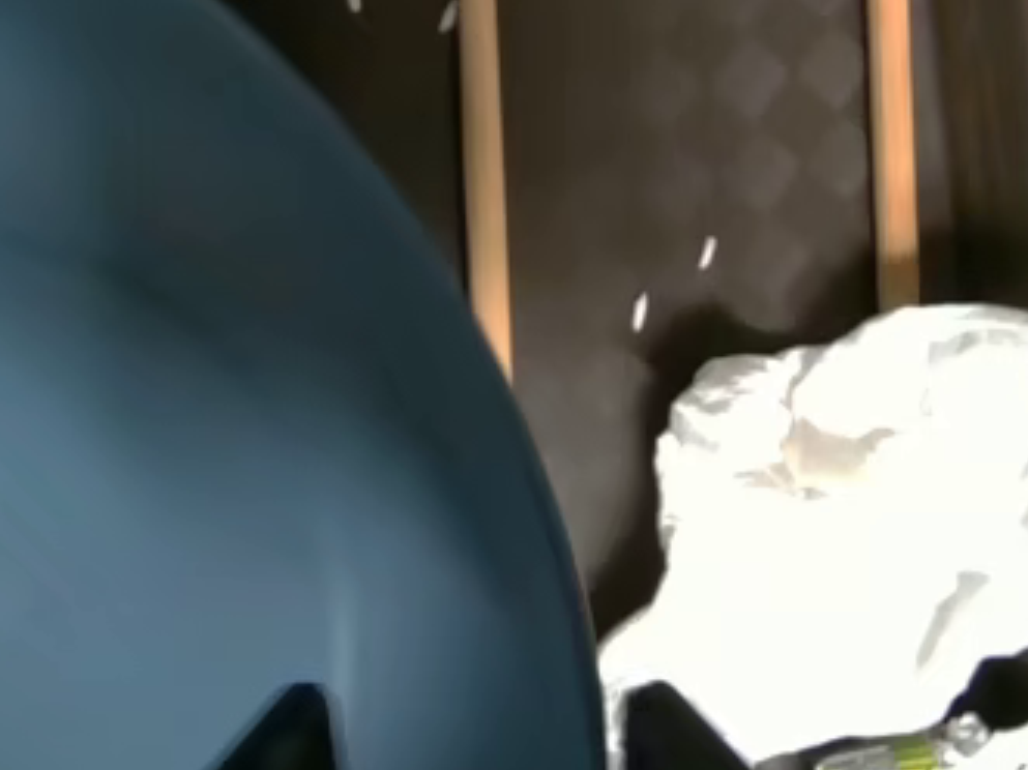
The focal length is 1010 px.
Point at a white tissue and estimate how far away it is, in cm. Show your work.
Location: (877, 526)
Edge pixels: (878, 734), (901, 313)
Size in pixels = √((901 - 878)² + (734 - 313)²) = 422 px
Real size ≈ 8.2 cm
Distance from the camera = focal length · real size / size in pixels = 1010 · 8.2 / 422 = 19.6 cm
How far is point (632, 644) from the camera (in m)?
0.185
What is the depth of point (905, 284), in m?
0.198
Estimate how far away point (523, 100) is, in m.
0.185
